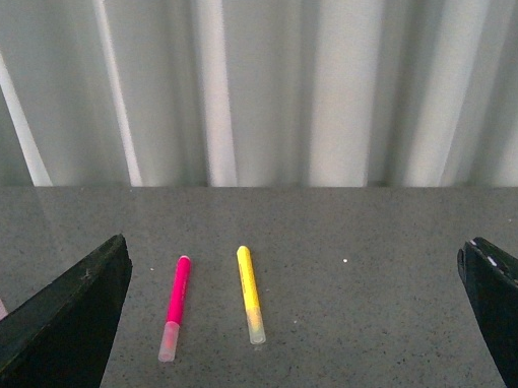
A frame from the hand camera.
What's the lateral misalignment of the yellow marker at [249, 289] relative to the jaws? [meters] left by 0.016
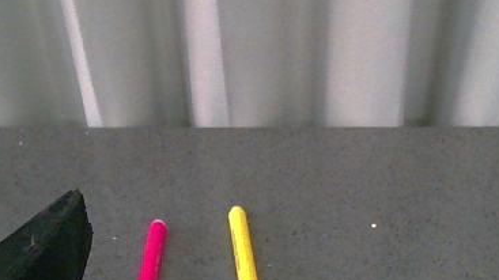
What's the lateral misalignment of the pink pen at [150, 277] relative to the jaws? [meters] left by 0.097
